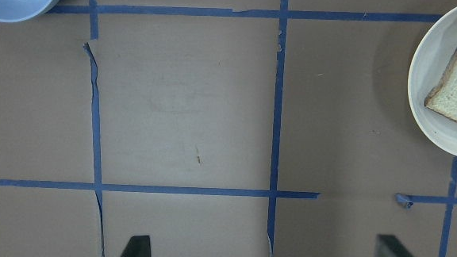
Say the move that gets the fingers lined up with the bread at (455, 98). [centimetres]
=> Right: 26.3 centimetres / up: 4.1 centimetres.
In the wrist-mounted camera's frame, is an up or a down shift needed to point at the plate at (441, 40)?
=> Up.
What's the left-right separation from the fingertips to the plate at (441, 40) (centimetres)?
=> Right: 24.9 centimetres.
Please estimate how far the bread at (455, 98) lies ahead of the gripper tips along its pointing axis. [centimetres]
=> 30.3 centimetres.
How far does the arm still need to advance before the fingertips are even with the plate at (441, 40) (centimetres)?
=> 31.8 centimetres.
